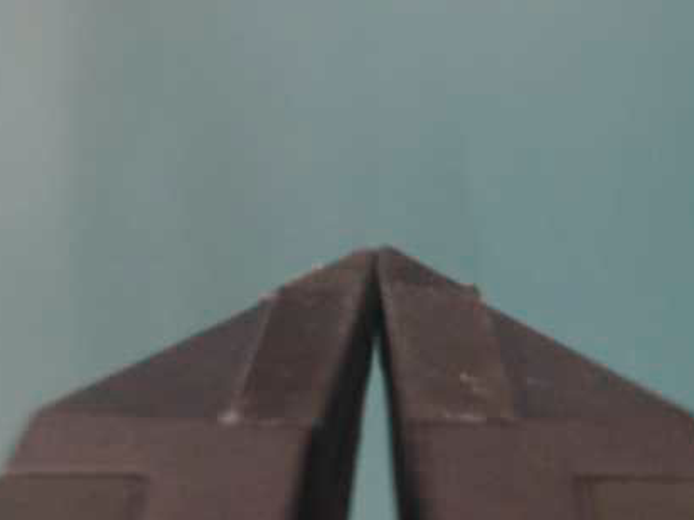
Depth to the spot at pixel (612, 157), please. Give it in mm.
It's 316 mm away.

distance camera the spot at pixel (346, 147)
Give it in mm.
Approximately 322 mm.

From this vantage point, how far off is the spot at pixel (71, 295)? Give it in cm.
31.7 cm or so.

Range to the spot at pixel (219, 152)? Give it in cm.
Depth: 32.4 cm.

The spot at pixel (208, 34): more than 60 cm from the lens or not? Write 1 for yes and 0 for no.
0

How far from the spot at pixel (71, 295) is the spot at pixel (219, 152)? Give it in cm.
About 5.9 cm, straight-line.

